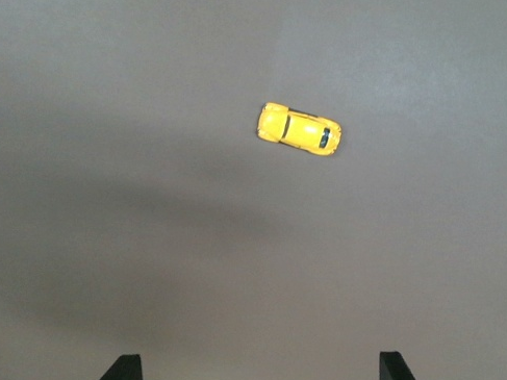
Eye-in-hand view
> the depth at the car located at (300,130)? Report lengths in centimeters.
Its depth is about 49.5 centimeters.
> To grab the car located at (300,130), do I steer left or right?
Right.
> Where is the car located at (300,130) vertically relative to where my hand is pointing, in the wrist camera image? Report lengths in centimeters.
The car located at (300,130) is 12.0 centimeters up.
